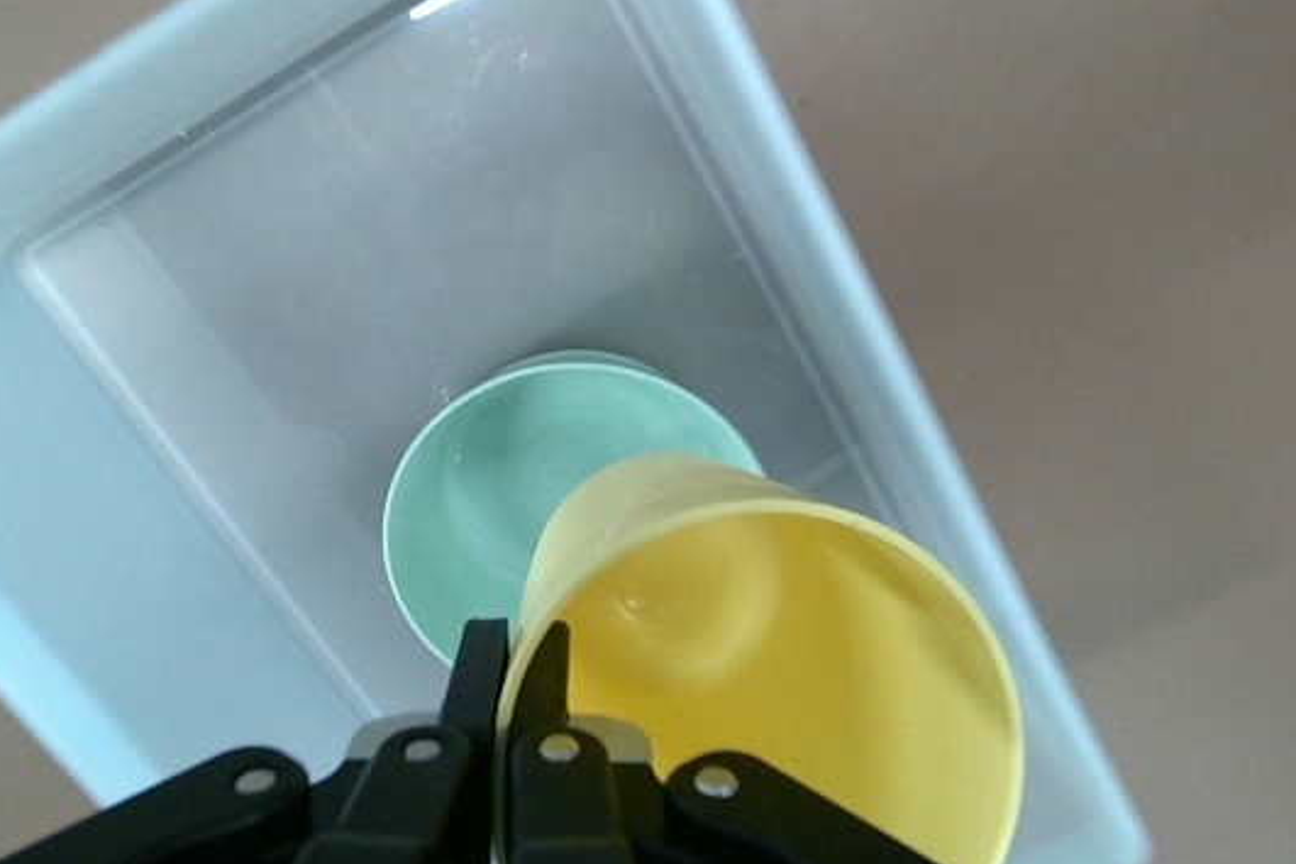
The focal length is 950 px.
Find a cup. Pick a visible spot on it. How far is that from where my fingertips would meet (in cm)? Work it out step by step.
Where the fingertips would meet: pixel (514, 675), depth ≈ 16.4 cm
Cup: pixel (486, 472), depth ≈ 32.7 cm
Forward = object depth - fingertip depth = 32.7 - 16.4 = 16.3 cm
Right of the fingertips ≈ -2.0 cm
Down from the fingertips ≈ -0.9 cm
Total distance = √(forward² + right² + down²) = √(16.3² + (-2.0)² + (-0.9)²) = 16.4 cm
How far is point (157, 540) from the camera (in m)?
0.33
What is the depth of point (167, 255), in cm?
30.9
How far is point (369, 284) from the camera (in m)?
0.31
